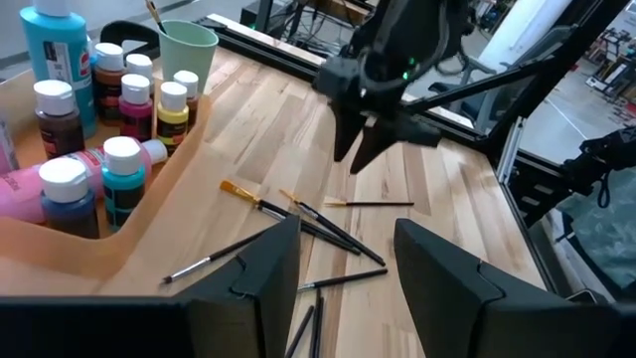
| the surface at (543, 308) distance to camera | 4.5 cm. |
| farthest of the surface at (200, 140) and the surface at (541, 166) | The surface at (541, 166). |
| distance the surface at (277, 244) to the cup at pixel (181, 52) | 44.6 cm. |
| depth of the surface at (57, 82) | 29.5 cm. |
